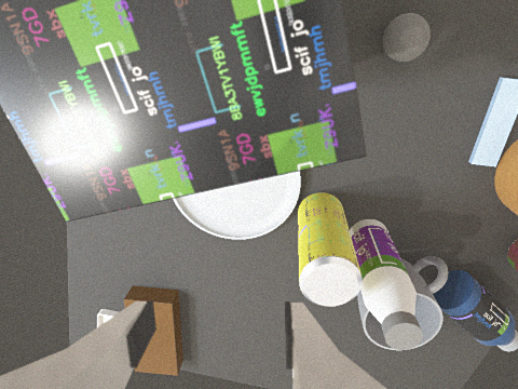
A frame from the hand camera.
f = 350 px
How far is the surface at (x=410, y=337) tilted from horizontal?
0 degrees
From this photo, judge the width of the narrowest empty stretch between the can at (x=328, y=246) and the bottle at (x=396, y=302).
0.7 inches
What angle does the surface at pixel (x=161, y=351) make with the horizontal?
0 degrees
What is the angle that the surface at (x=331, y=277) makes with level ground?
0 degrees
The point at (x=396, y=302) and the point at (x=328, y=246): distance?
3.0 inches
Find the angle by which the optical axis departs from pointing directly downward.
26 degrees
